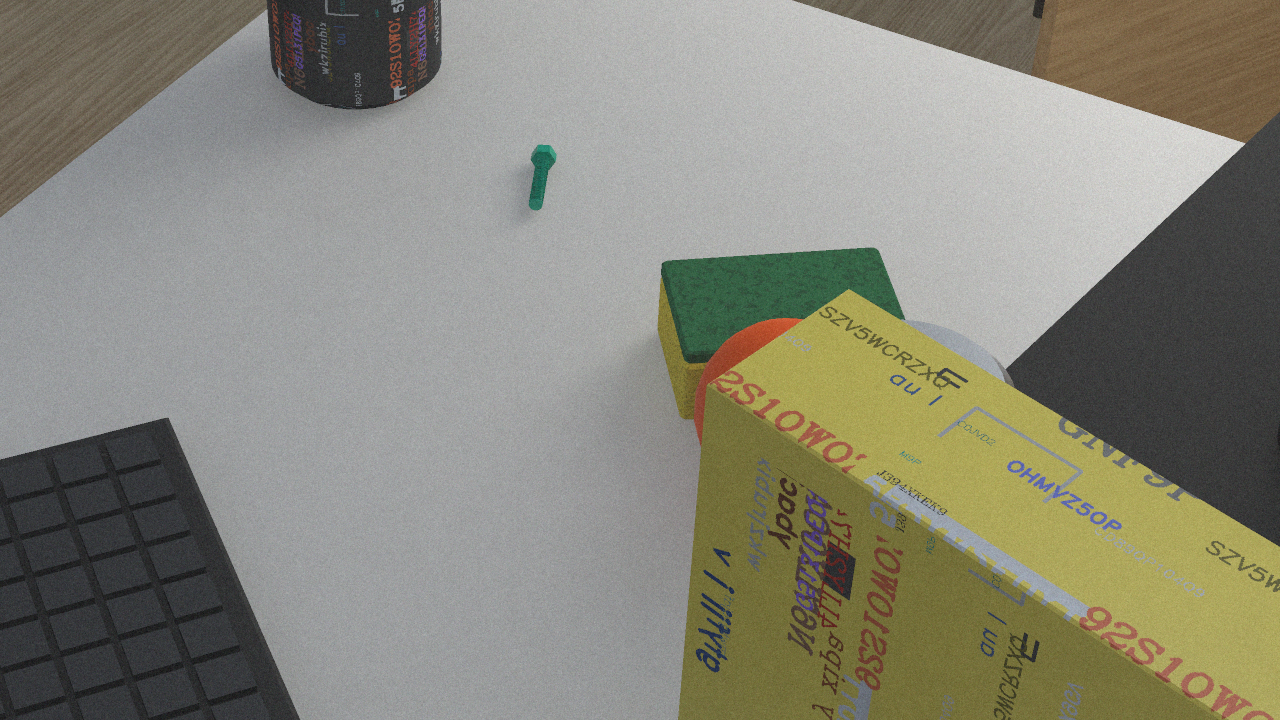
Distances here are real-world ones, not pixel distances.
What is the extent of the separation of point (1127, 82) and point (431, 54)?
2.997 feet

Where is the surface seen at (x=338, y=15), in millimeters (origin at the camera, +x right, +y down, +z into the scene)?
(-128, -146, 965)

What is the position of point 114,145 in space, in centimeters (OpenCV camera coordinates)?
(-22.5, -9.2, 97.5)

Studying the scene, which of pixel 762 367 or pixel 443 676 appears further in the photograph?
pixel 443 676

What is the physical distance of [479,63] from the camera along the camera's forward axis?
1.036 metres

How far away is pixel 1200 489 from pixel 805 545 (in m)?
0.325

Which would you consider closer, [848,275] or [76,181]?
[848,275]

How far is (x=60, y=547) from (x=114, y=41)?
1.926 m

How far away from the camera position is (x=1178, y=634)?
1.652 ft

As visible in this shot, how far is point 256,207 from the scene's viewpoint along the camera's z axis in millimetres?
947

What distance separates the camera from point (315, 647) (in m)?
0.765

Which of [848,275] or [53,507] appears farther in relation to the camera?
[848,275]

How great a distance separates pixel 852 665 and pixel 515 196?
429 millimetres

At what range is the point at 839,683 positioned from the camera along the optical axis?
57.9cm

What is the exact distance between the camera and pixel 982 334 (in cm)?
90.5

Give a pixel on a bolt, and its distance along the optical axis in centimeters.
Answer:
(542,165), 96.6 centimeters

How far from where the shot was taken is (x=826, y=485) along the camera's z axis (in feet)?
1.790

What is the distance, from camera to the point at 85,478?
0.797m
